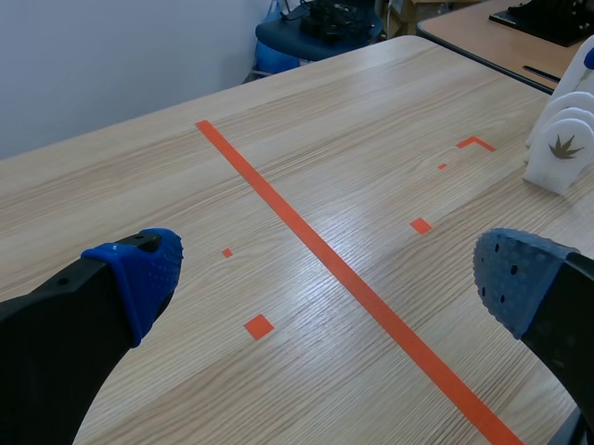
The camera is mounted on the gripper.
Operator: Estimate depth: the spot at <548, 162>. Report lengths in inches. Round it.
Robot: 18 inches
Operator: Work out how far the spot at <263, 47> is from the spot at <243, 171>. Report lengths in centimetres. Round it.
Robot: 157 centimetres
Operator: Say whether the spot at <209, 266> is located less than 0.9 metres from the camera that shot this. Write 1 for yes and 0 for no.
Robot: 1
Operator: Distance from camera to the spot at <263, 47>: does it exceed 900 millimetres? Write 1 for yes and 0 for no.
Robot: 1
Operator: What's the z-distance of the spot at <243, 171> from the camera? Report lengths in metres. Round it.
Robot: 0.46 metres
